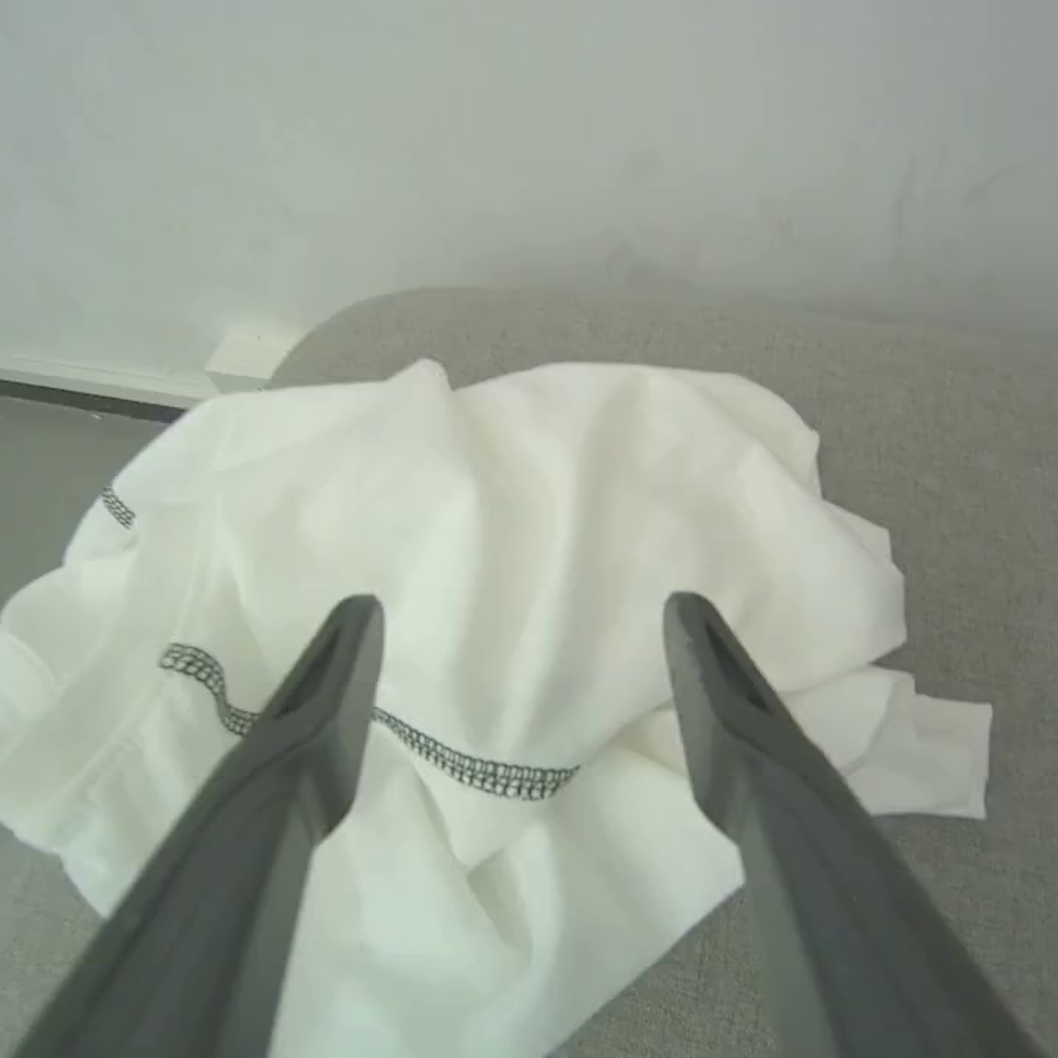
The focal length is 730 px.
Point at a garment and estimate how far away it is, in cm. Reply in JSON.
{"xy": [525, 485], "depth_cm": 20.7}
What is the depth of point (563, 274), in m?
0.49
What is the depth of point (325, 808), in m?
0.08
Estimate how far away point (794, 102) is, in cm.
34.5
